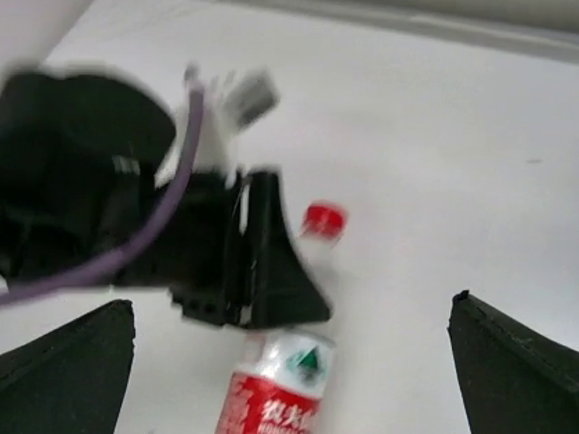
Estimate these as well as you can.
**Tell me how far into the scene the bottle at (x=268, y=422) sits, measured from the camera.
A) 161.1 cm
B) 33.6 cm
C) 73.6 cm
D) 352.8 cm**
B) 33.6 cm

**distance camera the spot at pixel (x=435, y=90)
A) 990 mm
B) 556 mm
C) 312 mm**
B) 556 mm

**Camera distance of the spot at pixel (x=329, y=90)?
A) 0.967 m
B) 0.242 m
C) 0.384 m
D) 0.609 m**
D) 0.609 m

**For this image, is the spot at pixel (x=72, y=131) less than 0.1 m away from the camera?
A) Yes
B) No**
B) No

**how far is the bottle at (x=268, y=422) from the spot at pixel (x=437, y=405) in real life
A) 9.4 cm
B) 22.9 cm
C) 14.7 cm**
C) 14.7 cm

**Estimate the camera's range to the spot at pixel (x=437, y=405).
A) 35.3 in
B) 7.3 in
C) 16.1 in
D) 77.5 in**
C) 16.1 in

